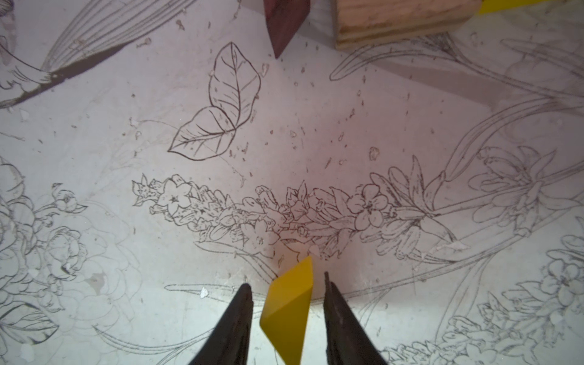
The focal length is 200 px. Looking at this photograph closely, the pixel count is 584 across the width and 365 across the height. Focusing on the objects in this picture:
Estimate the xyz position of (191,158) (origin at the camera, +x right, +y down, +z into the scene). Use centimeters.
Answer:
(-5.4, -1.1, 11.7)

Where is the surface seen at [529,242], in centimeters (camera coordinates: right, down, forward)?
(12.3, 3.0, 10.4)

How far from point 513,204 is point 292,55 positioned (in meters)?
0.134

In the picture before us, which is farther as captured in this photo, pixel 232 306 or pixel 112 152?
pixel 112 152

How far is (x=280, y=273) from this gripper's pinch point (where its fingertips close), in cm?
2.2

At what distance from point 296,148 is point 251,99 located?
3.5 cm

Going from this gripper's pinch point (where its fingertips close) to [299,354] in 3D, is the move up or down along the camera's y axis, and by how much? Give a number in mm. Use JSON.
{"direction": "down", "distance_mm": 19}

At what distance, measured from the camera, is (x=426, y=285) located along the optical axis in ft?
0.361

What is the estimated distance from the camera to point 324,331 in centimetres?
11.7

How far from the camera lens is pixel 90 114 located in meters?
0.121

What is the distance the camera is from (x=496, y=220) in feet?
0.345

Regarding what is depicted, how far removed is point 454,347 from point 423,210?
2.82 inches

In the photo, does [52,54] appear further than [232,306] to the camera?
Yes

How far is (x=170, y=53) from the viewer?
11.5 centimetres

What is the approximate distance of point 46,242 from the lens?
0.424 feet

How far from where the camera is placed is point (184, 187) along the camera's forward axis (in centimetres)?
11.9

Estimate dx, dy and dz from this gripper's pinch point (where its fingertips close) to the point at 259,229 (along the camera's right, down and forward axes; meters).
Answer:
(-0.016, -0.024, 0.021)

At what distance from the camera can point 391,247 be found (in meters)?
0.111

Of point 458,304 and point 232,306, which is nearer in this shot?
point 232,306

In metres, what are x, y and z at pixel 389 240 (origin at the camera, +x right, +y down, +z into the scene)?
(0.055, 0.031, 0.110)

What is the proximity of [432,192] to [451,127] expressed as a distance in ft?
0.106

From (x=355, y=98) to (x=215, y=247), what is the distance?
0.109 metres

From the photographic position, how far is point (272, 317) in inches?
3.39

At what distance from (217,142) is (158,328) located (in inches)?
4.44

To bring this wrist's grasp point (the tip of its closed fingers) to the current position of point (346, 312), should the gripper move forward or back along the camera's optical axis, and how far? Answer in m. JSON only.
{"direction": "back", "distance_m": 0.020}
